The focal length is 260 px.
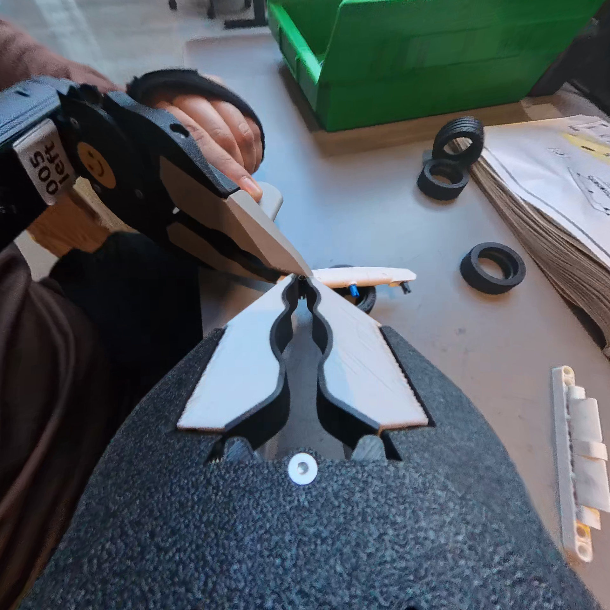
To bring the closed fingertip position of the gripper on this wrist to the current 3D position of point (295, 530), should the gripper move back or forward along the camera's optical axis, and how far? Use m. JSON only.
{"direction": "back", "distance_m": 0.109}

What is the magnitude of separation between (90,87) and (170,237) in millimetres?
80

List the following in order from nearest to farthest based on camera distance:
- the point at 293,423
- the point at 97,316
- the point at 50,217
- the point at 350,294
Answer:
1. the point at 293,423
2. the point at 350,294
3. the point at 97,316
4. the point at 50,217

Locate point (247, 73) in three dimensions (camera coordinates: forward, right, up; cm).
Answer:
(34.4, -7.8, 31.1)

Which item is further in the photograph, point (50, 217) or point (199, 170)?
point (50, 217)

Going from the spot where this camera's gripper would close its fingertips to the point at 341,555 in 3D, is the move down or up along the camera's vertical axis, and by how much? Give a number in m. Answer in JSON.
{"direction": "down", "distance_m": 0.054}

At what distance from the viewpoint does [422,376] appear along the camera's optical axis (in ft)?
0.25

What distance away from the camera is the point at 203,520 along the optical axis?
0.146 feet

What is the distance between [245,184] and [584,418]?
0.24 m

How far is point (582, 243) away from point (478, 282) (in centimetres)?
7.1

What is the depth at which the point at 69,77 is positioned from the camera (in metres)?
0.20

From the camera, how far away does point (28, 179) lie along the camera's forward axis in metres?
0.13

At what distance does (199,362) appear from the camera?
81mm

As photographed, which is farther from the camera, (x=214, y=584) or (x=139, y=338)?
(x=139, y=338)

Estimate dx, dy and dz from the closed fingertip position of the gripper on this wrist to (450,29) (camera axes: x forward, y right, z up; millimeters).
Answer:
(76, 131, 233)

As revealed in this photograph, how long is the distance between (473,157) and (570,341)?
0.599ft

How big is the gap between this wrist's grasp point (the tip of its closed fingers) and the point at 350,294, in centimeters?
4.4

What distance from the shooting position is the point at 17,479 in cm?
16.8

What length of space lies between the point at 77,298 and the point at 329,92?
1.156 feet

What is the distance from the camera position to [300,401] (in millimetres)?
166

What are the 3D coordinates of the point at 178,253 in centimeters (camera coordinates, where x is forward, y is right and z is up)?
(18.3, -9.0, 3.7)

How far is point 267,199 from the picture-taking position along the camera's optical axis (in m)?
0.17

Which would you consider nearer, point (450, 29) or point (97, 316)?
point (450, 29)

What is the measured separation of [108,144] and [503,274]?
0.29 meters

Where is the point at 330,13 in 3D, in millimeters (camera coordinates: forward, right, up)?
(335, 34, 382)

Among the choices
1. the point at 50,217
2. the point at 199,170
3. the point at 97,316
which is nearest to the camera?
the point at 199,170

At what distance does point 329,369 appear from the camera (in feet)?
0.26
